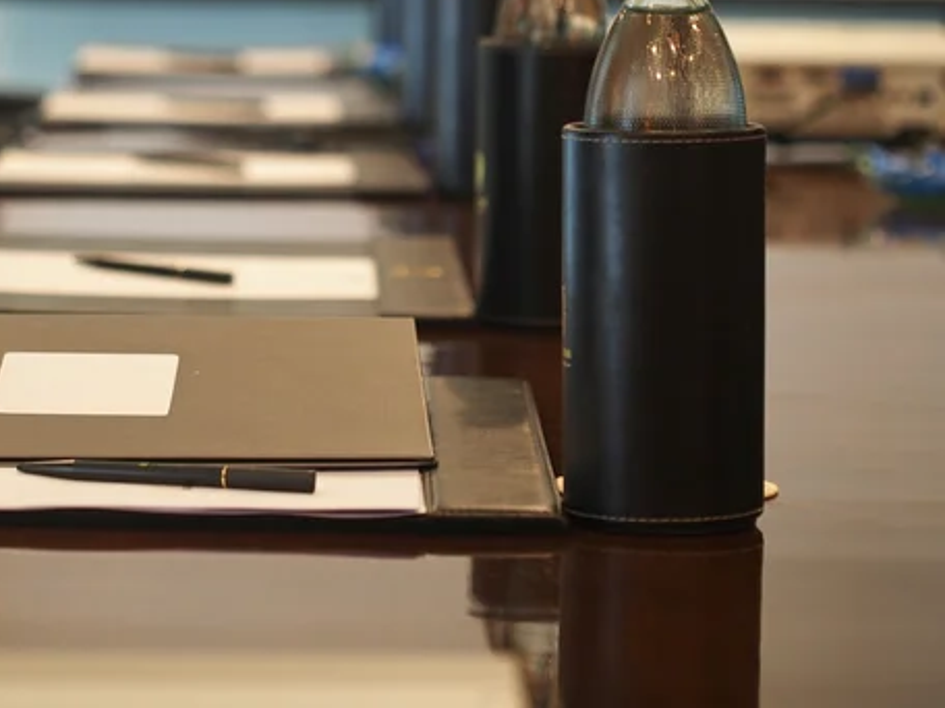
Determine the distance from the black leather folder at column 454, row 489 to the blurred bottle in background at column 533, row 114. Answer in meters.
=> 0.50
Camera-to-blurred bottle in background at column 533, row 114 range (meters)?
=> 1.92
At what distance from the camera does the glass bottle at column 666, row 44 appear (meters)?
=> 1.48
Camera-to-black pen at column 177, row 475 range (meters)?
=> 1.46
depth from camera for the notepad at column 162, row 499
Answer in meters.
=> 1.44
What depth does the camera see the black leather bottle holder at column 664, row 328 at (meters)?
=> 1.43
